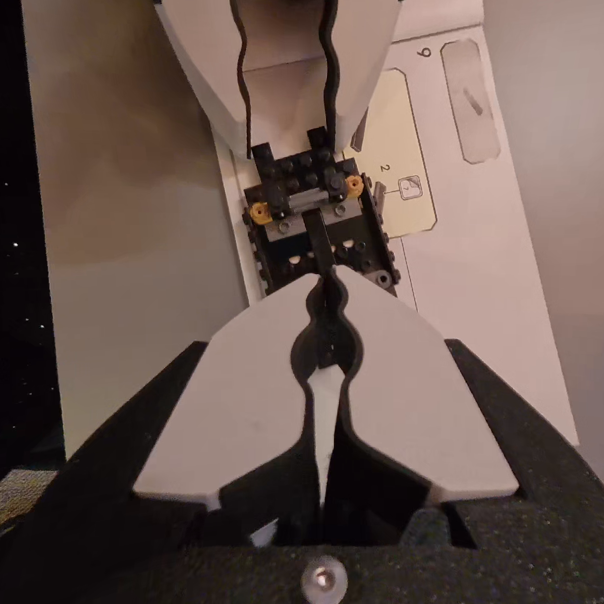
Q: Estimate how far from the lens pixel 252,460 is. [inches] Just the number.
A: 2.7
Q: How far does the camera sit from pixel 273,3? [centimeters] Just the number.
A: 17.9
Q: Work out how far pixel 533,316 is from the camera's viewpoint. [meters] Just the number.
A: 0.171
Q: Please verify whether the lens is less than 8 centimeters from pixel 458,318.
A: no
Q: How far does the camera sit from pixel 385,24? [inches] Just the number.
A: 5.4
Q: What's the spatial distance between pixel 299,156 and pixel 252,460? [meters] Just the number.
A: 0.133
